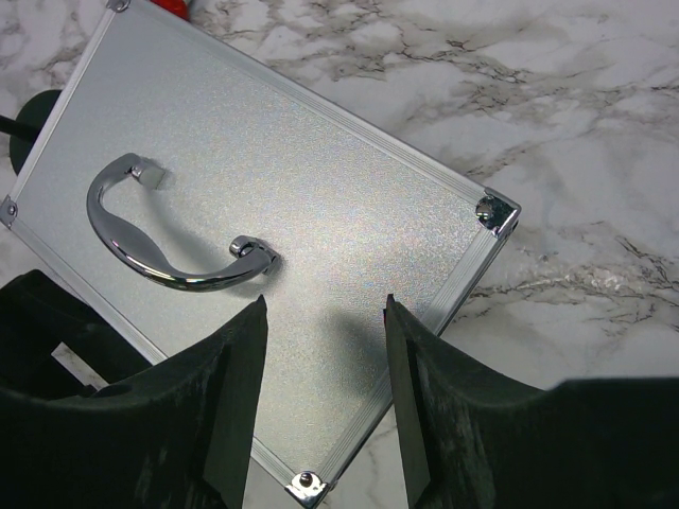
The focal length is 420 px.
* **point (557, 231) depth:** 301 mm
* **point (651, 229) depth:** 283 mm
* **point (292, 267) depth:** 188 mm
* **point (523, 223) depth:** 308 mm
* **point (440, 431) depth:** 66 mm
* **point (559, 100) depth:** 307 mm
